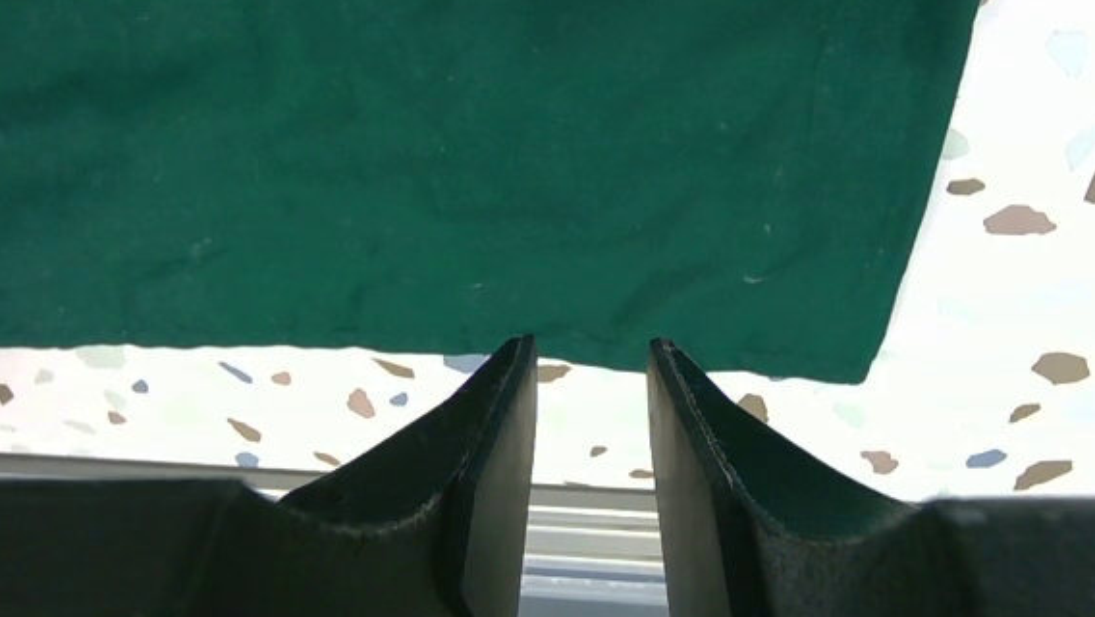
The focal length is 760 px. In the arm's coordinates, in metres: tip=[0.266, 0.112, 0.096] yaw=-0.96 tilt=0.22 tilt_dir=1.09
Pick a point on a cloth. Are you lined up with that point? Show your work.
Cloth: pixel (430, 70)
Where the gripper would land: (624, 137)
Gap right in the image ≈ -0.053 m
Gap up in the image ≈ 0.019 m
Image right, in the arm's axes = (cos(yaw), sin(yaw)) = (cos(-0.96), sin(-0.96)) = (0.574, -0.819)
Image up, in the arm's axes = (-sin(yaw), cos(yaw)) = (0.819, 0.574)
Move = gap right * image right + gap up * image up = -0.053 * (0.574, -0.819) + 0.019 * (0.819, 0.574) = (-0.015, 0.054) m
New position = tip + move = (0.266, 0.112) + (-0.015, 0.054) = (0.251, 0.166) m
Distance to move = sqrt((-0.015)^2 + 0.054^2) = 0.056 m
Lined up (within 0.02 m)? 0.056 >= 0.02, so no
